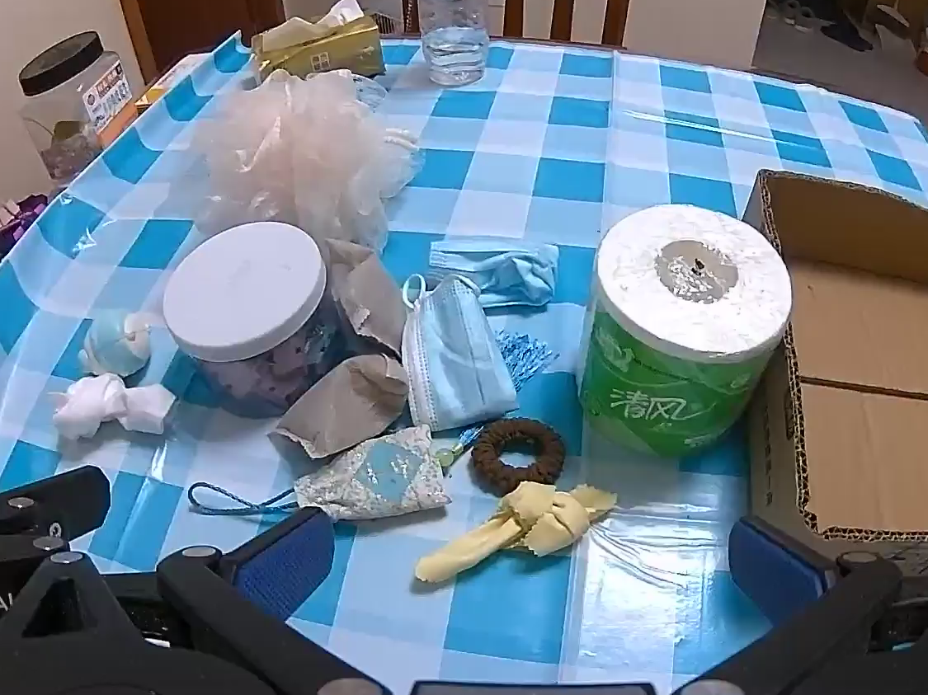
**If the brown scrunchie slid steadily rightward across the picture while the toilet roll stayed put, would their side-to-side gap shrink at first?**
Yes

**Which side of the toilet roll, left or right as the camera sees it, would you poke so that it slides farther from the brown scrunchie?**
Left

**Were the cardboard box located at (927, 418) exchanged with an item placed at the very middle of the picture, in which direction, right or left, would the cardboard box located at (927, 418) be carried?**
Left

